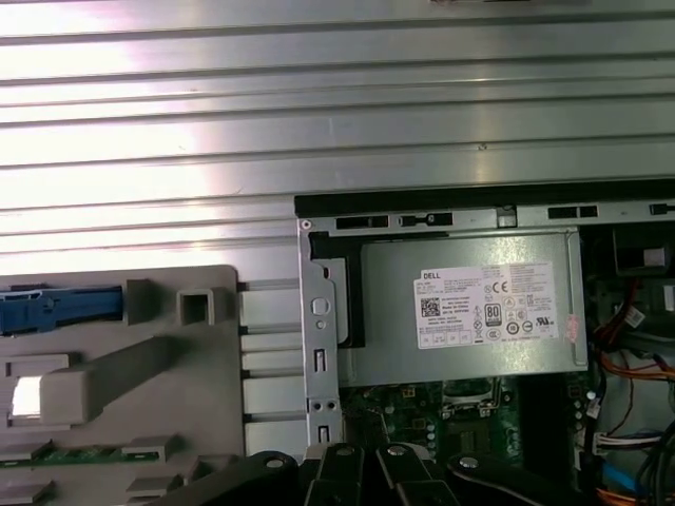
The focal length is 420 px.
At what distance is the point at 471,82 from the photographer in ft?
1.281

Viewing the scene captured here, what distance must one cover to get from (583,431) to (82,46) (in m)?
0.564

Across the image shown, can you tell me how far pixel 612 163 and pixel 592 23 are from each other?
0.447 ft

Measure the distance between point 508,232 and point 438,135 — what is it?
0.194 metres

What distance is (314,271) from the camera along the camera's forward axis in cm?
21.0

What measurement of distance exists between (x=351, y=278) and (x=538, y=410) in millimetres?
257

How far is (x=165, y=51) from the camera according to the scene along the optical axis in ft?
1.256

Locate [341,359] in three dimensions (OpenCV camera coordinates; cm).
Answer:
(0.2, 5.4, 22.1)

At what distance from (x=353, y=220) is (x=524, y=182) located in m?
0.246

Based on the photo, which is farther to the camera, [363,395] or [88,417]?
[363,395]

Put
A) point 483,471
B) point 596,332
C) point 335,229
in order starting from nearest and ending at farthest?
point 483,471
point 335,229
point 596,332

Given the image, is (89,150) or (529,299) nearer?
(529,299)

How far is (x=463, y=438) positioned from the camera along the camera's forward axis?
1.183 ft

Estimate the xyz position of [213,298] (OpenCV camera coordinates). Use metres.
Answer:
(-0.100, 0.033, 0.336)

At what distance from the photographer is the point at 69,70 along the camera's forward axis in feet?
1.249

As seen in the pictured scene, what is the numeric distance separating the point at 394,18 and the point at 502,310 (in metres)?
0.304

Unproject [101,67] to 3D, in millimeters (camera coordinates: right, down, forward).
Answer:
(-218, -175, 381)

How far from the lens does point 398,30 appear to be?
1.277ft

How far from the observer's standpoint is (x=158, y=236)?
379 mm

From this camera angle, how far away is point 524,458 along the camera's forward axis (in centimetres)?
36.1

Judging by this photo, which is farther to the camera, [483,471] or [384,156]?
[384,156]

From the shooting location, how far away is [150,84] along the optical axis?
1.254 ft

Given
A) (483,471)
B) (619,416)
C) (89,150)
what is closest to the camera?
(483,471)
